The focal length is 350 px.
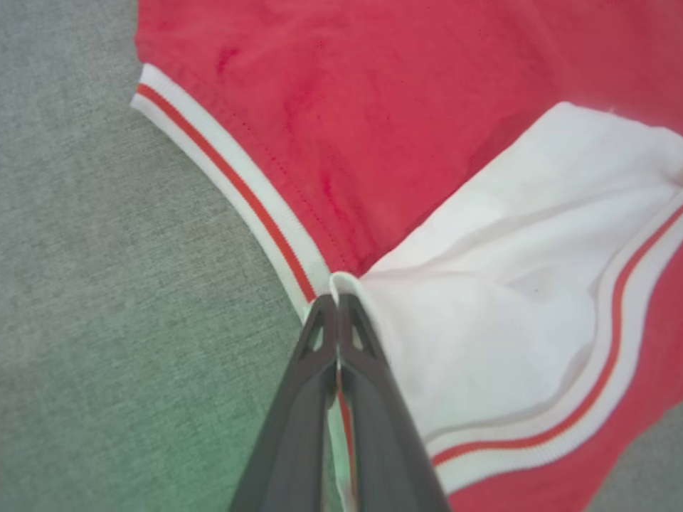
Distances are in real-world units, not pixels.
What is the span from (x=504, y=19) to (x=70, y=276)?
0.22 m

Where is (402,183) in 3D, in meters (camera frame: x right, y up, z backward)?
(0.024, 0.029, -0.139)

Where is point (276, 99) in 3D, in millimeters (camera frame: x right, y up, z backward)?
(-25, 61, -133)

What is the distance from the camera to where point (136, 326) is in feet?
0.42

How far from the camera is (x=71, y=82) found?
0.467 ft

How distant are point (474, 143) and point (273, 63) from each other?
0.289 ft

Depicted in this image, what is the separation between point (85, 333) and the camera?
0.13m

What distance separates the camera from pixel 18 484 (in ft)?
0.39

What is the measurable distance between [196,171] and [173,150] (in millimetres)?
14

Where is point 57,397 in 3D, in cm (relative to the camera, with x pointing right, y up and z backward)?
(-10.1, -5.1, -12.3)

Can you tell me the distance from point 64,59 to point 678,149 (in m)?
0.28

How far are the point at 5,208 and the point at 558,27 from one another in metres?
0.26

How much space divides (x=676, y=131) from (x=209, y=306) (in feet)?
0.73

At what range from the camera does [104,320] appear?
0.419ft

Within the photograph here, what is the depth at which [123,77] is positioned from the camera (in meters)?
0.14

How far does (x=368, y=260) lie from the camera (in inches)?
5.11

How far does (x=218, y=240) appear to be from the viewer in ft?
0.44

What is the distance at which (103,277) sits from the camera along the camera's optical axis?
0.428 ft
